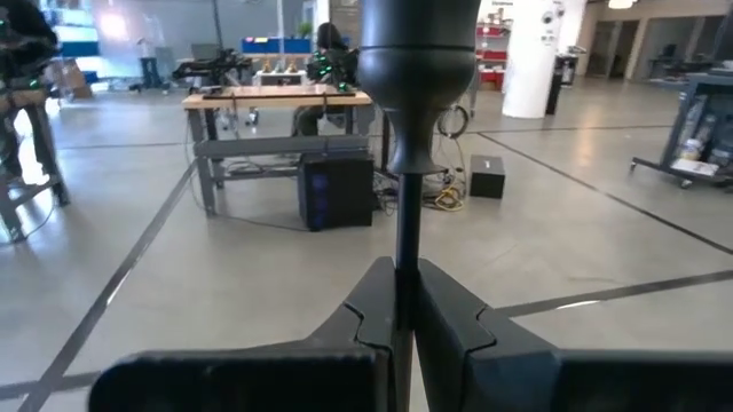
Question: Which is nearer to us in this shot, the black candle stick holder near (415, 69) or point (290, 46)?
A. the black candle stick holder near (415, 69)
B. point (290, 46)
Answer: A.

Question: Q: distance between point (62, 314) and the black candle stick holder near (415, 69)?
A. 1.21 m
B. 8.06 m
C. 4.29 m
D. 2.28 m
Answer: D.

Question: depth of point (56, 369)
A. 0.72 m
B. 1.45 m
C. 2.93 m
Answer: B.

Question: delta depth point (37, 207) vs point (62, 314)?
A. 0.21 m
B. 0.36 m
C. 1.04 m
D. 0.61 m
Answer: C.

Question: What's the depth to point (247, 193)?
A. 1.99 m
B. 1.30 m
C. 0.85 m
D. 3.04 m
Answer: D.

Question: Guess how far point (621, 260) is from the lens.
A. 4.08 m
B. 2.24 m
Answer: B.

